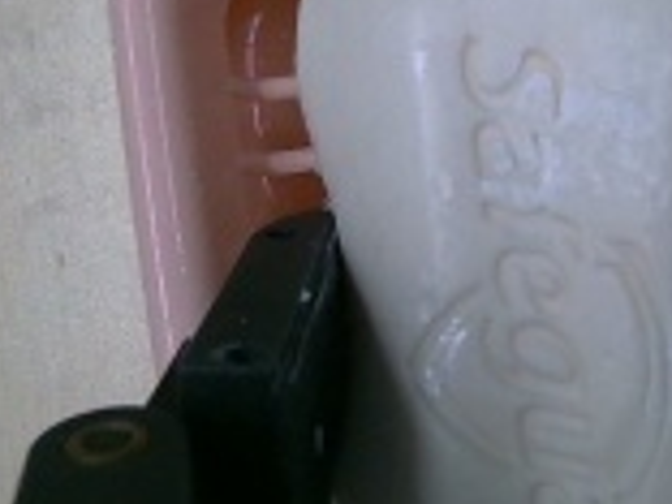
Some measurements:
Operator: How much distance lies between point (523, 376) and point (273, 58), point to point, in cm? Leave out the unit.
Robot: 6.0
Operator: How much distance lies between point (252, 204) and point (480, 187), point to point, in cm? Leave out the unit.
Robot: 4.2
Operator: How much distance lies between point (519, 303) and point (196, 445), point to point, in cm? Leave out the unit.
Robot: 2.6
